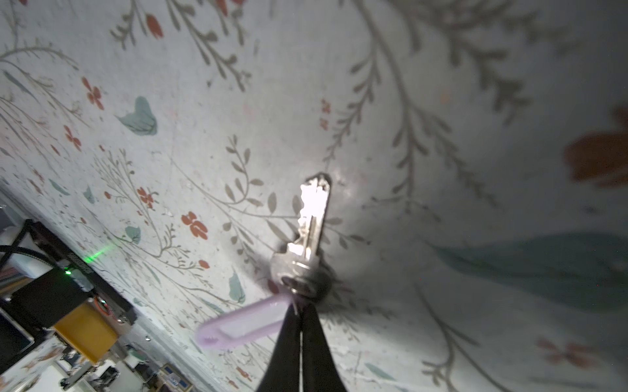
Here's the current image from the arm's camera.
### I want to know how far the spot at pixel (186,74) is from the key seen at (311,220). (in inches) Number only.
2.2

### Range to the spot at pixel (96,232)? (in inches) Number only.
8.0

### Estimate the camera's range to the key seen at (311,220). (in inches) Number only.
2.8

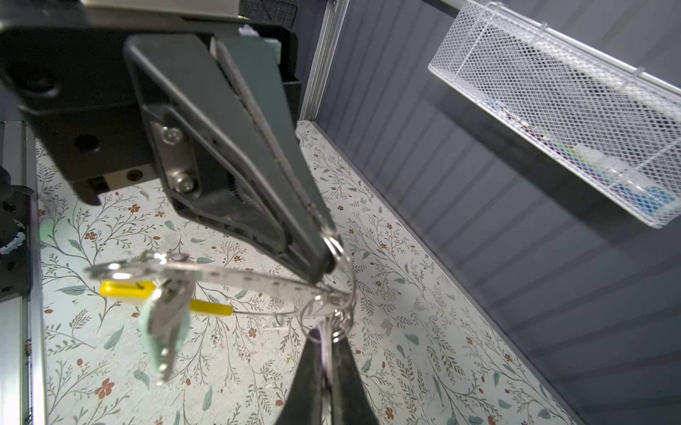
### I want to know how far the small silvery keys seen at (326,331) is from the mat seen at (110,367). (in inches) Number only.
15.9

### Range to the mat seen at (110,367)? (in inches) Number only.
12.6

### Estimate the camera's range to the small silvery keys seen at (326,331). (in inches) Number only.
3.5

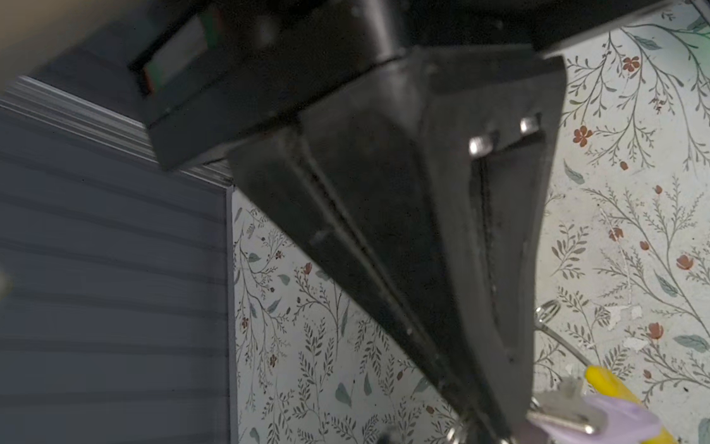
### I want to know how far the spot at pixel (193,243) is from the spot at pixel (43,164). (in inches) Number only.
8.6

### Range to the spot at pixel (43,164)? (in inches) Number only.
26.3

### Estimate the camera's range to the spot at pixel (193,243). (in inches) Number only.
30.7

